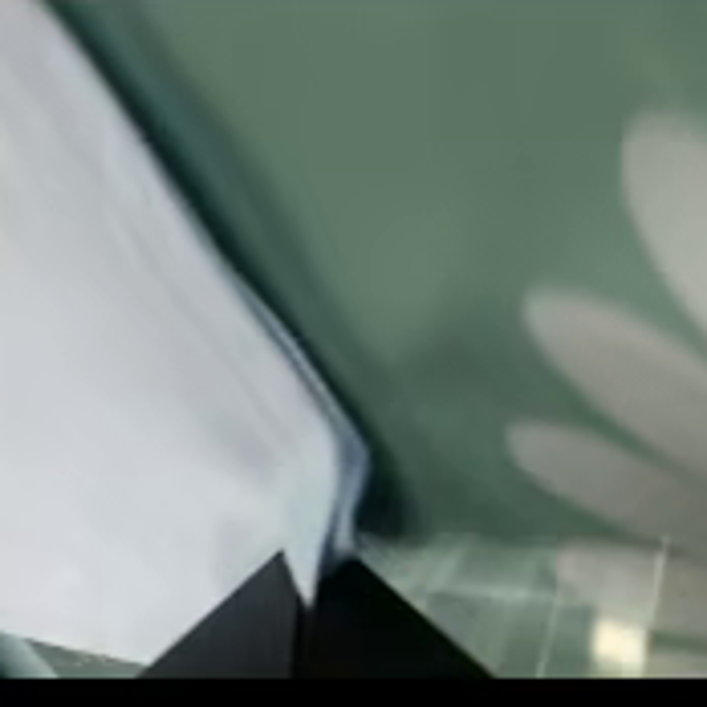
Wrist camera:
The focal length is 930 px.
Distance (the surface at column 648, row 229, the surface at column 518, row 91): 2.1 centimeters
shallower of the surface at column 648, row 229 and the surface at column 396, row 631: the surface at column 648, row 229
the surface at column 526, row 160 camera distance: 10.6 centimeters
